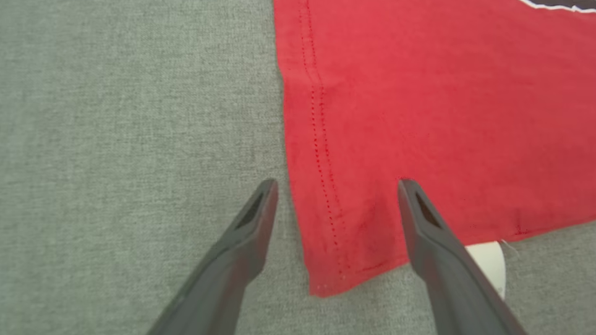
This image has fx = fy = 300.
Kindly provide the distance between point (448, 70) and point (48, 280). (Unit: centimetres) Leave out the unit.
18.7

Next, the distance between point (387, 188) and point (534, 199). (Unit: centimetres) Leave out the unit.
6.8

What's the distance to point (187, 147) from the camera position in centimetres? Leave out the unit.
12.7

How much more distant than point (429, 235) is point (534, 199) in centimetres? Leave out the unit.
4.5

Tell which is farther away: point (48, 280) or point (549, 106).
point (549, 106)

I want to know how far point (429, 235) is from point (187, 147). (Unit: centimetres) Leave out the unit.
9.7

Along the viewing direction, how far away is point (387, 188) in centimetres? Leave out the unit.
12.2

